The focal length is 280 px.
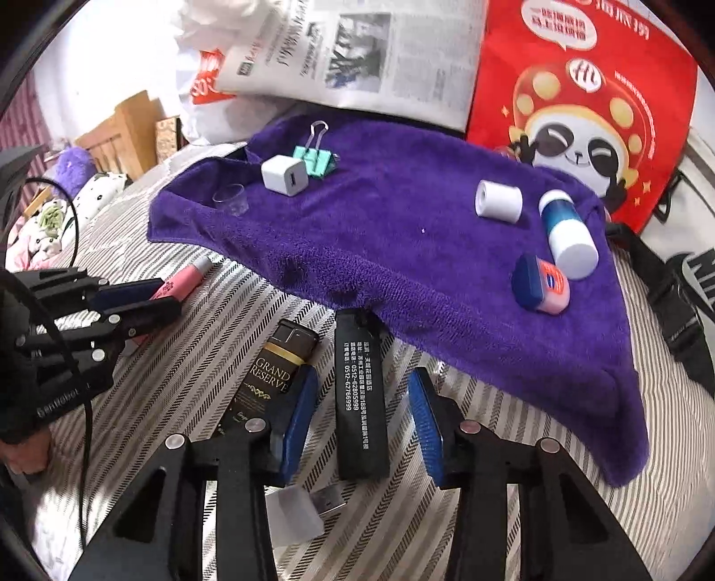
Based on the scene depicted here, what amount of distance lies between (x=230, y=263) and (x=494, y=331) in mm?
163

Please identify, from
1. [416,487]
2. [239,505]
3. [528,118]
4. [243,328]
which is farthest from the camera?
[528,118]

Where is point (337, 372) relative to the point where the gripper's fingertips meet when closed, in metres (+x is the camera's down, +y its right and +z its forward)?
(-0.006, -0.012, -0.013)

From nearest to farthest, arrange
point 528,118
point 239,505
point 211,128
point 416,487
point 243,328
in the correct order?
point 239,505
point 416,487
point 243,328
point 528,118
point 211,128

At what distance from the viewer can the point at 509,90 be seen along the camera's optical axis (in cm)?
17.1

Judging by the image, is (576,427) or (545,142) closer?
(576,427)

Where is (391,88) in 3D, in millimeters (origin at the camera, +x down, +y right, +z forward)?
(-221, 28, 218)

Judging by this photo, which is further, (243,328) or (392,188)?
(392,188)

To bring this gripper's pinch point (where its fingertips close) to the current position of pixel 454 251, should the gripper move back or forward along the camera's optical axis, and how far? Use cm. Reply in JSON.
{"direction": "forward", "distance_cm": 4.2}

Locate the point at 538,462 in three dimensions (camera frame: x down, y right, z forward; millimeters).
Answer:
(44, 48, 54)

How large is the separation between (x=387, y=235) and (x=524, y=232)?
0.114 metres

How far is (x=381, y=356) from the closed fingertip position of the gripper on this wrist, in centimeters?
1.6

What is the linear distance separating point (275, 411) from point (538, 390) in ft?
0.364

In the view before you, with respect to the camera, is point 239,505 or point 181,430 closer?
point 239,505

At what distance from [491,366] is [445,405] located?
3.7 centimetres

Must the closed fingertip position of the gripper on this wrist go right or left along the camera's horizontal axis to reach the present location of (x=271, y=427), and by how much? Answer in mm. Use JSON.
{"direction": "left", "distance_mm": 29}

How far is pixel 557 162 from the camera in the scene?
0.190 m

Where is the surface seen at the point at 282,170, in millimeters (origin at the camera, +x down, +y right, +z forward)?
(-103, -63, 190)

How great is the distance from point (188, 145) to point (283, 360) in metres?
0.454

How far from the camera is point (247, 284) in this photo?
0.157m

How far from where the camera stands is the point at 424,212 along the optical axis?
0.195 meters

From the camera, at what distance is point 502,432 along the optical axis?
0.350ft

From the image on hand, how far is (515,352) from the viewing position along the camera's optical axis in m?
0.097

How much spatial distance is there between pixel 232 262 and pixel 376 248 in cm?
9.9

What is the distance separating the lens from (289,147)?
9.91 inches

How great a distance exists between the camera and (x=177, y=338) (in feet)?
0.441

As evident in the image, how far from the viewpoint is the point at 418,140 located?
0.776ft
